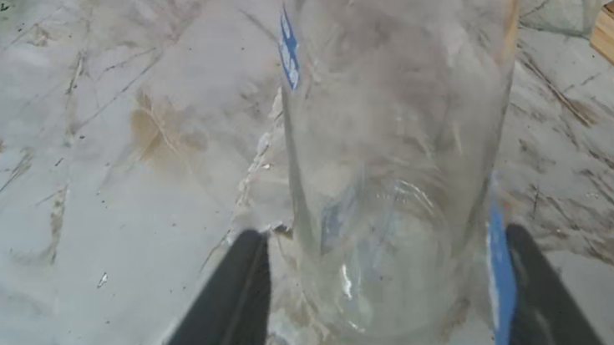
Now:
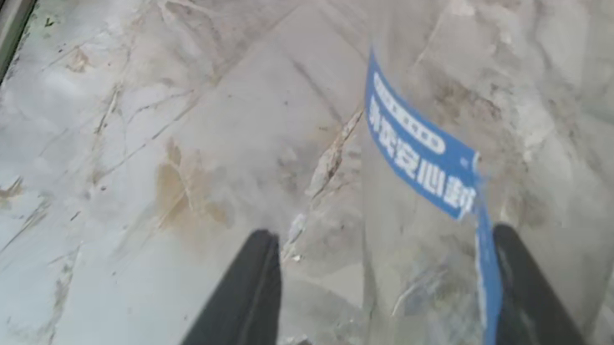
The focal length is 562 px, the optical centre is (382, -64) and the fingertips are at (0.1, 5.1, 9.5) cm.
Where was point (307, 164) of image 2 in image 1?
[267, 94]
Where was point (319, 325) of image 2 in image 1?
[291, 212]
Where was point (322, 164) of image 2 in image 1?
[279, 93]
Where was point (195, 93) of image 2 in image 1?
[157, 50]
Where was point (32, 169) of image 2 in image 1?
[10, 131]
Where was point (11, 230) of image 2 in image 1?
out of view
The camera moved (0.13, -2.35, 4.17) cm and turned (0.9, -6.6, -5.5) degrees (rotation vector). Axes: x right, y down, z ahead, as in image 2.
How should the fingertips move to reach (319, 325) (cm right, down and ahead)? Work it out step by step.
Same point in image 1: (291, 212)
Lens distortion: small
Corrected for the turn = (291, 212) rotated by (-0.9, 6.6, 5.5) degrees = (330, 212)
Shift in y = 212 - 325 = -113 px
Pixels from centre = 212 - (-64) = 276 px
Depth = (focal length · move down - pixels from centre · move ahead) / shift = (562 · (-2.35) - 276 · 4.17) / (-113) = (-1320.7 - 1150.92) / (-113) = -2471.62 / (-113) = 21.9 cm
Right of the camera ≈ -2.5 cm
Down from the camera ≈ 14.1 cm
Offset = (right, down, depth) - fingertips = (-2.5, 14.1, 21.9) - (0.1, 5.1, 9.5) = (-2.6, 9.0, 12.4) cm
Would closing now pinch that exact spot? no
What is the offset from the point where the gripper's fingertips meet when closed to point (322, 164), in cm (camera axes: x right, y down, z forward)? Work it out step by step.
Same point in image 1: (279, 93)
Lens distortion: small
Corrected for the turn = (279, 93) rotated by (-0.9, 6.6, 5.5) degrees = (330, 93)
Shift in y = 93 - 164 = -71 px
Pixels from centre = 93 - (-64) = 157 px
Depth = (focal length · move down - pixels from centre · move ahead) / shift = (562 · (-2.35) - 157 · 4.17) / (-71) = (-1320.7 - 654.69) / (-71) = -1975.39 / (-71) = 27.8 cm
Right of the camera ≈ -3.0 cm
Down from the camera ≈ 10.6 cm
Offset = (right, down, depth) - fingertips = (-3.0, 10.6, 27.8) - (0.1, 5.1, 9.5) = (-3.1, 5.5, 18.3) cm
Would closing now pinch that exact spot? no
